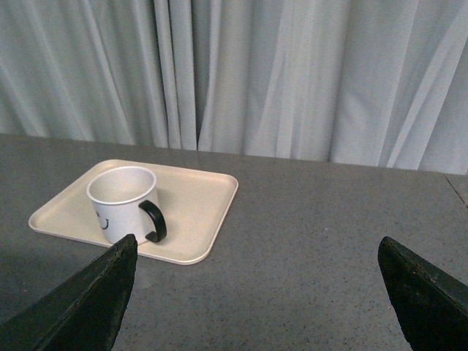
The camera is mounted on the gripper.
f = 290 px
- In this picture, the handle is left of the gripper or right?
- Left.
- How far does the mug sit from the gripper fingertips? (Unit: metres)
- 0.405 m.
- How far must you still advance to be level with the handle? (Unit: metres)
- 0.246 m.
